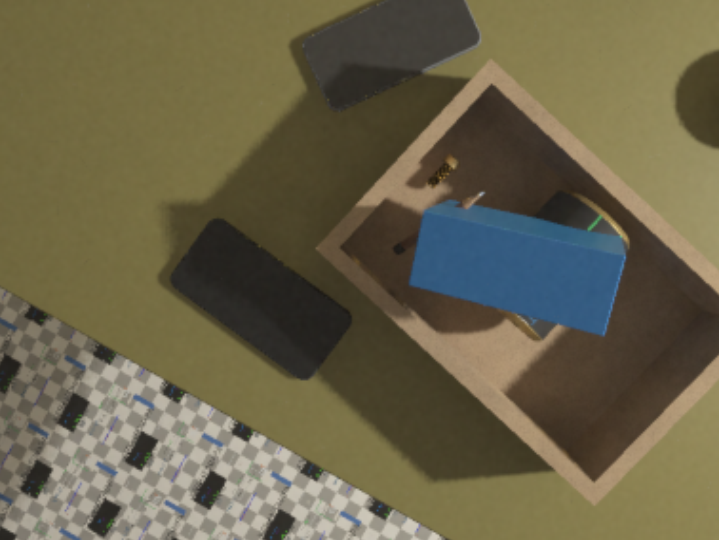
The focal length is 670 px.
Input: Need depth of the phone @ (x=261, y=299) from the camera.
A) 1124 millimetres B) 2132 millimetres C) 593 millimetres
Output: C
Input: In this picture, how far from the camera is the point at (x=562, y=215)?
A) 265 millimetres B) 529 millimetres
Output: B
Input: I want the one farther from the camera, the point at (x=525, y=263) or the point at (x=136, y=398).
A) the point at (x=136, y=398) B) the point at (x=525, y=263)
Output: A
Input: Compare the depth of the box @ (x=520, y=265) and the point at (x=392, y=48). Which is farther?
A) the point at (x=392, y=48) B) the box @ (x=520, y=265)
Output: A
